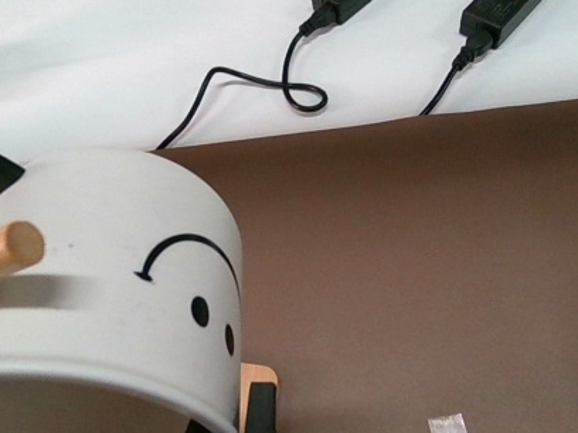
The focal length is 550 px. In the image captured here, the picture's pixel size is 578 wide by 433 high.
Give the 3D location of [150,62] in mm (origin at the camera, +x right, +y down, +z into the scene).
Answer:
(-159, -177, 624)

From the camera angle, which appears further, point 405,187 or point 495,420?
point 405,187

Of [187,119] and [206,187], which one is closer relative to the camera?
[206,187]

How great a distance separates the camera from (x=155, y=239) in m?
0.143

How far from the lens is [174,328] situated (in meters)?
0.129

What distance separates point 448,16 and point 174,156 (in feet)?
1.093

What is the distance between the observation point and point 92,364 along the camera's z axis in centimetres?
11.1

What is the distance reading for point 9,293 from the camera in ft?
0.394

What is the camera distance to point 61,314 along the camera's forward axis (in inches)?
4.61

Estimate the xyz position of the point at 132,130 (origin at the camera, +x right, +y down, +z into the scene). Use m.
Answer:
(-0.167, -0.091, 0.579)

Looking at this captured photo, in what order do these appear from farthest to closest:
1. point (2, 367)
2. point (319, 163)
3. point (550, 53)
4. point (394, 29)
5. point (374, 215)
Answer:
1. point (394, 29)
2. point (550, 53)
3. point (319, 163)
4. point (374, 215)
5. point (2, 367)

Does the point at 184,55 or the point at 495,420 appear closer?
the point at 495,420

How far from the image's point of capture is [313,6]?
24.56 inches

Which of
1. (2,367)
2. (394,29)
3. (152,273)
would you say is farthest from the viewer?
(394,29)

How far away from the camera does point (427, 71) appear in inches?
22.24

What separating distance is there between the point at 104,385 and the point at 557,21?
0.611 m

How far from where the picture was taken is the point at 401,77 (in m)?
0.566

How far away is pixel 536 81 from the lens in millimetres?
541

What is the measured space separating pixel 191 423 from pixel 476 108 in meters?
0.479

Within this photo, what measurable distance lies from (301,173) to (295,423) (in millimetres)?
221

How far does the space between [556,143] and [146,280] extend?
1.502ft

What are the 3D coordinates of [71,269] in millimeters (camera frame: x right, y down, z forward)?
(-51, 12, 126)

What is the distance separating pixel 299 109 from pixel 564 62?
267mm
